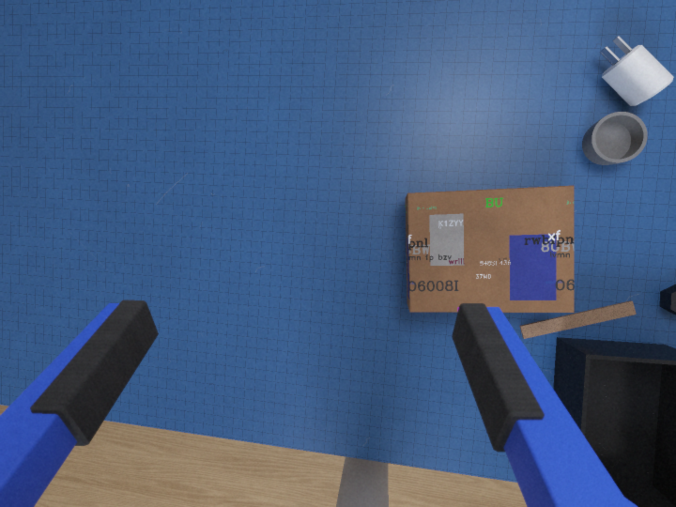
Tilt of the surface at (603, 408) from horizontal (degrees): 0°
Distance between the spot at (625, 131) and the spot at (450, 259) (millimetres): 210 millimeters
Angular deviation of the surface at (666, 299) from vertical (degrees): 1°
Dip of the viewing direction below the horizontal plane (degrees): 82°
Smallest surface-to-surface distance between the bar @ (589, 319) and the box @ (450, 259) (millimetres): 15 millimeters
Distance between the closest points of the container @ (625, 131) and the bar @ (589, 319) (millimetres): 134 millimeters
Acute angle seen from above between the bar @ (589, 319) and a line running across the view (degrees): 16°
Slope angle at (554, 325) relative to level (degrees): 0°
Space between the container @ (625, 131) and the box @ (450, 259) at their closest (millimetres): 44 millimeters
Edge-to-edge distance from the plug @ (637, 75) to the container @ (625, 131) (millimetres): 12 millimeters
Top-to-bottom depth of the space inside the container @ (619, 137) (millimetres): 15 millimeters
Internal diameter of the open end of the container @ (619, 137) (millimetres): 40 millimeters
